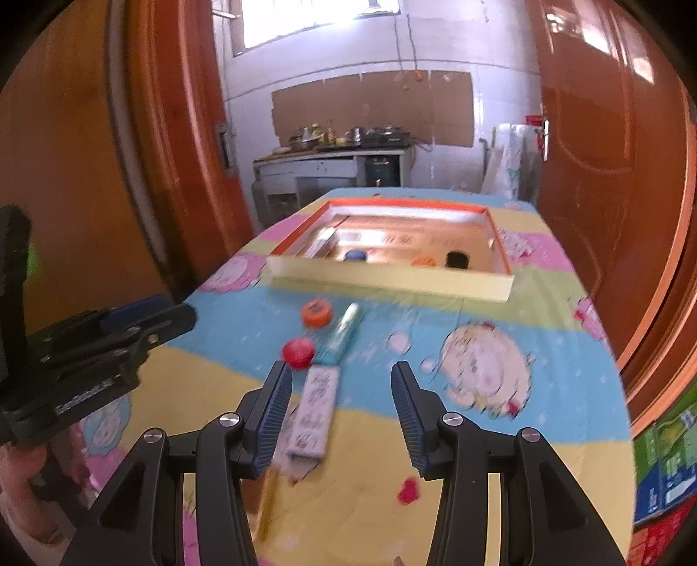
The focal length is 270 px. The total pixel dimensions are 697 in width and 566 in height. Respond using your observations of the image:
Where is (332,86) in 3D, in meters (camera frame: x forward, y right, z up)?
(1.771, -0.100, 1.803)

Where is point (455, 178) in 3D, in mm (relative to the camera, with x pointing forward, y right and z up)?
(1890, 898, 966)

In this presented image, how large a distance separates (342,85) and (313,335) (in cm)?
235.0

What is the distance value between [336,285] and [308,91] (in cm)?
239.8

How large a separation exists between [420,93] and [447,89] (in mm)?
229

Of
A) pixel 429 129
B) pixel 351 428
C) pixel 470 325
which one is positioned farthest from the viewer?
pixel 429 129

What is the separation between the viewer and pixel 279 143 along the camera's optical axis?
224.5 centimetres

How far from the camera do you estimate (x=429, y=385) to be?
19.7 cm

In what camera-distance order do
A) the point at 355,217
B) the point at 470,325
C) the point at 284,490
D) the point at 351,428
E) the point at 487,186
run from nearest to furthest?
1. the point at 284,490
2. the point at 351,428
3. the point at 470,325
4. the point at 355,217
5. the point at 487,186

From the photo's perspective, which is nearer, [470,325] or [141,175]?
[470,325]

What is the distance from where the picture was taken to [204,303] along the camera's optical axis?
32.1 centimetres

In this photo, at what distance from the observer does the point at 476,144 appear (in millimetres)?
1671

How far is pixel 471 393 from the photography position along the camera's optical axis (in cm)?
18.4

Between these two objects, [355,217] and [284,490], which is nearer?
[284,490]

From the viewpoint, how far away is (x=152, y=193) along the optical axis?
0.319 meters

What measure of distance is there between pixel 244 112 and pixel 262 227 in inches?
50.42

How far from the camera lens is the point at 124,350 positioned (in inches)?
3.64

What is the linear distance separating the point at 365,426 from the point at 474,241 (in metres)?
0.306

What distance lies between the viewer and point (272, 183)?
2003mm

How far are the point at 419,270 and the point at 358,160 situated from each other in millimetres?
1687

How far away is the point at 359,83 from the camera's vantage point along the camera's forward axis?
5.550 feet

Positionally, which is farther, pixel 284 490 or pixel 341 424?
pixel 341 424

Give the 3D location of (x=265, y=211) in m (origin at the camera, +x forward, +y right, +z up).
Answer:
(2.297, -0.711, 0.788)
